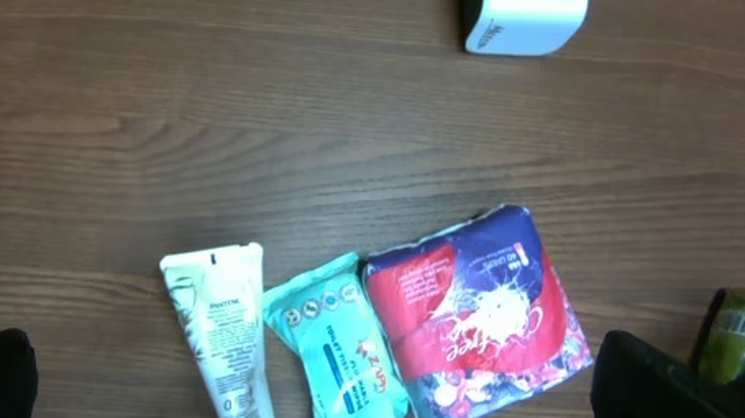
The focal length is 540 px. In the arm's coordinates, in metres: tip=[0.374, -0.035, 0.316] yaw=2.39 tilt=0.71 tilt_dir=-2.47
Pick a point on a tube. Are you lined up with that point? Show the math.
Tube: at (214, 277)
Going straight down, the gripper lands at: (252, 316)
Offset right in the picture ≈ -0.028 m
Offset up in the picture ≈ 0.027 m
Picture right, in the arm's axes = (cos(yaw), sin(yaw)) = (cos(2.39), sin(2.39)) = (-0.731, 0.683)
Picture up, in the arm's axes = (-sin(yaw), cos(yaw)) = (-0.683, -0.731)
Move = offset right × picture right + offset up × picture up = -0.028 × (-0.731, 0.683) + 0.027 × (-0.683, -0.731) = (0.002, -0.039) m
New position = tip + move = (0.374, -0.035) + (0.002, -0.039) = (0.376, -0.074) m
Length of the move = √(0.002² + (-0.039)²) = 0.039 m
Lined up (within 0.02 m)? 0.039 ≥ 0.02, so no
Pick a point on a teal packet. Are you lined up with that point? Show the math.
Teal packet: at (320, 315)
Going straight down, the gripper lands at: (252, 316)
Offset right in the picture ≈ 0.050 m
Offset up in the picture ≈ 0.001 m
Picture right, in the arm's axes = (cos(yaw), sin(yaw)) = (cos(2.39), sin(2.39)) = (-0.731, 0.683)
Picture up, in the arm's axes = (-sin(yaw), cos(yaw)) = (-0.683, -0.731)
Move = offset right × picture right + offset up × picture up = 0.050 × (-0.731, 0.683) + 0.001 × (-0.683, -0.731) = (-0.037, 0.033) m
New position = tip + move = (0.374, -0.035) + (-0.037, 0.033) = (0.337, -0.002) m
Length of the move = √((-0.037)² + 0.033²) = 0.050 m
Lined up (within 0.02 m)? 0.050 ≥ 0.02, so no
